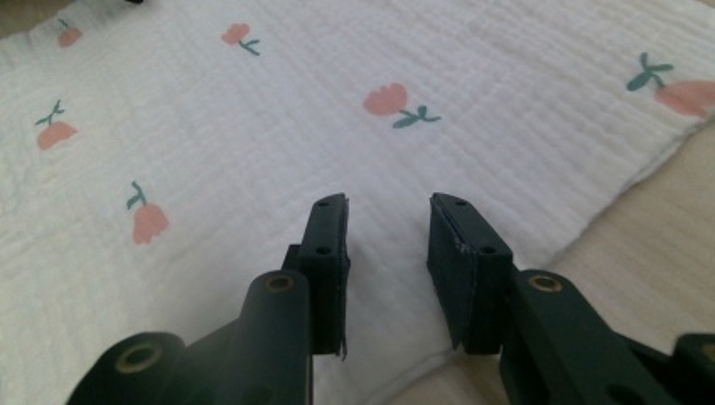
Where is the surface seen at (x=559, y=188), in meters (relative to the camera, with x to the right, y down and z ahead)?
(0.072, -0.005, 0.129)

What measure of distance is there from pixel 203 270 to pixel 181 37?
0.509 ft

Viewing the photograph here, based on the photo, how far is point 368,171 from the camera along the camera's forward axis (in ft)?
0.492

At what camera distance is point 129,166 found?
0.590 feet

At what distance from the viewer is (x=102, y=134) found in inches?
7.68

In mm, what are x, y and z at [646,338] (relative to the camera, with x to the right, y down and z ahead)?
(84, 39, 105)

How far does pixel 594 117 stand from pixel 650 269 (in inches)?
2.32

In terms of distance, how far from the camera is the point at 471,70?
16.3cm

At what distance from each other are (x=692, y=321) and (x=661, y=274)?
0.014 meters

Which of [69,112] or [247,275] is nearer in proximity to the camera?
[247,275]

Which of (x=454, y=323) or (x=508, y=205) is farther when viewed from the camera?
(x=508, y=205)

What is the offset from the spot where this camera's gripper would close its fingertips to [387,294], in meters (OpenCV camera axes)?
(0.001, 0.025, 0.013)

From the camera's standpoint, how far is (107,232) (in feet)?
0.538

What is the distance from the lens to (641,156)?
0.419 feet

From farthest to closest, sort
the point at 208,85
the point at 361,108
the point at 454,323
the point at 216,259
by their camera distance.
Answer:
1. the point at 208,85
2. the point at 361,108
3. the point at 216,259
4. the point at 454,323

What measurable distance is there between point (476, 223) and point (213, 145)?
0.445ft

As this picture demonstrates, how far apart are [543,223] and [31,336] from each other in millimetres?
203

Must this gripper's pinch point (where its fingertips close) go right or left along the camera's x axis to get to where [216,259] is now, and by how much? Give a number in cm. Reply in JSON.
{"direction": "left", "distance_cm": 6.2}

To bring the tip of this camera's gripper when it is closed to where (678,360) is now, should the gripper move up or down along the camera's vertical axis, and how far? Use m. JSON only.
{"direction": "down", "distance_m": 0.017}

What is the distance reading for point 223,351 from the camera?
5.8 cm

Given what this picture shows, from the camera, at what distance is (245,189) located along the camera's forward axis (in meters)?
0.158

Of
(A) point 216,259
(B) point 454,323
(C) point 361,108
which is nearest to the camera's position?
(B) point 454,323

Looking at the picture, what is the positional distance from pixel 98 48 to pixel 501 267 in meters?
0.277

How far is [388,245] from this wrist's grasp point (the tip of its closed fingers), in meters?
0.015

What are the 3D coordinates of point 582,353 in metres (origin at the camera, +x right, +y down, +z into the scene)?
(0.031, 0.021, 0.050)

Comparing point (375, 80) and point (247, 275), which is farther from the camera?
point (375, 80)

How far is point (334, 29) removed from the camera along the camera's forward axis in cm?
19.3
